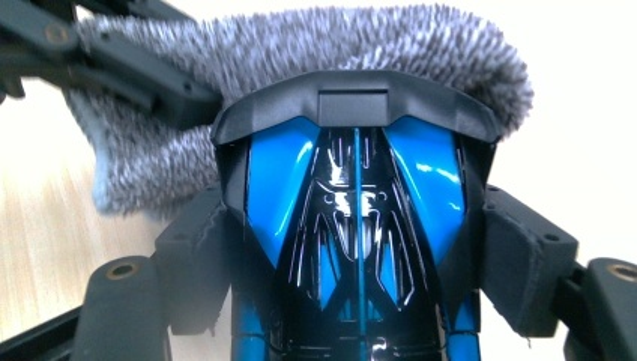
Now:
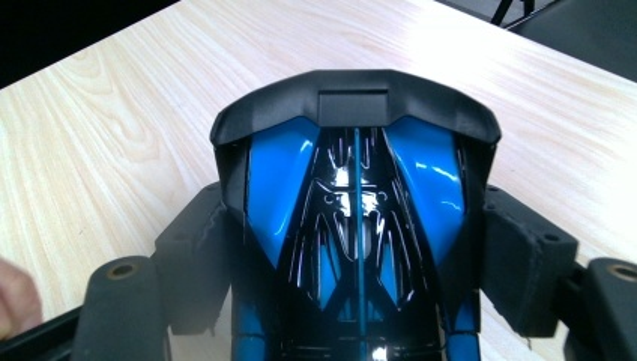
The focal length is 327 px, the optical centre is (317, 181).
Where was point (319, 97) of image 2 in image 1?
moved
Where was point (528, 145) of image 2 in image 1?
[603, 97]
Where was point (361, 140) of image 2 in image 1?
moved
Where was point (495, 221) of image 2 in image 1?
on the gripper
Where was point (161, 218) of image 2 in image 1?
hidden
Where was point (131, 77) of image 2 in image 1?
hidden
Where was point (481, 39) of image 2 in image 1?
out of view
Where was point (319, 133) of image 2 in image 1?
moved
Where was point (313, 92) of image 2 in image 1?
moved
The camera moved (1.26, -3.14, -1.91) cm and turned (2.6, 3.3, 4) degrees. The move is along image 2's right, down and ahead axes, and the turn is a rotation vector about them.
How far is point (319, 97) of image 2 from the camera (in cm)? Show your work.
In image 1: it moved, so can't triangulate
Depth: about 7.8 cm
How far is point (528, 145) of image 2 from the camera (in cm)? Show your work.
In image 1: (603, 97)
Lens distortion: small
With the camera's turn undone = (603, 97) rotated by (-2.6, -3.3, -4) degrees = (563, 98)
Parallax in y = 98 - 145 = -47 px
Pixels from centre = 98 - 181 = -83 px
Depth = (focal length * move down - pixels from centre * move ahead) / parallax = (327 * (-3.14) - (-83) * (-1.91)) / (-47) = (-1026.78 - 158.53) / (-47) = -1185.31 / (-47) = 25.2 cm
